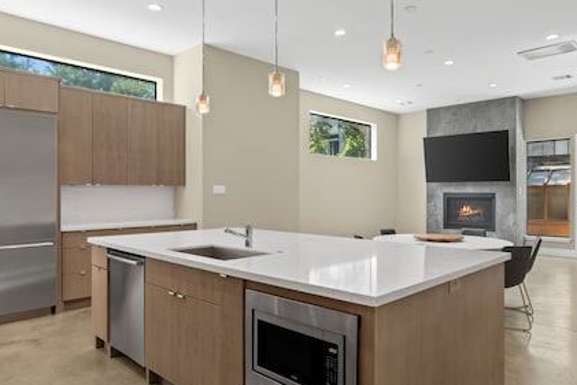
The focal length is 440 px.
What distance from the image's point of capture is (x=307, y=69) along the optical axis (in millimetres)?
6706

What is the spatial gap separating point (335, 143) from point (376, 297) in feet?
24.6

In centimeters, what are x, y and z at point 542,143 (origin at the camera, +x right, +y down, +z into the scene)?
(494, -95, 851)

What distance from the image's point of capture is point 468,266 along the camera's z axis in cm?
206

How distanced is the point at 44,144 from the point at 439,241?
4179 millimetres

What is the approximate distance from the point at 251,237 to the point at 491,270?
1639 mm

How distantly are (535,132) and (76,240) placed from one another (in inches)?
323

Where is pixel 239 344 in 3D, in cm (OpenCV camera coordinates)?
(-23, 72, 209)

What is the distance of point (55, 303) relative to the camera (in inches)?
178

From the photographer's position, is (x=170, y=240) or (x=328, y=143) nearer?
(x=170, y=240)

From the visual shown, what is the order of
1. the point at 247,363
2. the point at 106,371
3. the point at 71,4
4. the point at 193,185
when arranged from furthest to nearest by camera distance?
the point at 193,185
the point at 71,4
the point at 106,371
the point at 247,363

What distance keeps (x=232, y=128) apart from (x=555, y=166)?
20.8 feet

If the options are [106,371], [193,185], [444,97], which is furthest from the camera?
[444,97]

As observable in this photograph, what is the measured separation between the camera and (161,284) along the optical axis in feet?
8.71

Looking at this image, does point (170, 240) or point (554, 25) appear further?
point (554, 25)

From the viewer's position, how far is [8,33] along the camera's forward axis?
4.81m

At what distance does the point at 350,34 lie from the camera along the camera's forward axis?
5294 millimetres

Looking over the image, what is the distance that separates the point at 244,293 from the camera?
2.06m

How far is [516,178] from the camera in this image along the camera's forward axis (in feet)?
27.1

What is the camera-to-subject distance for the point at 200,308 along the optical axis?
2325mm

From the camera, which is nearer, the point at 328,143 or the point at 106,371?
the point at 106,371

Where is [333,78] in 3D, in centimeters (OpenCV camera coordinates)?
(74, -184, 722)

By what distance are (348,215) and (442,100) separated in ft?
9.67
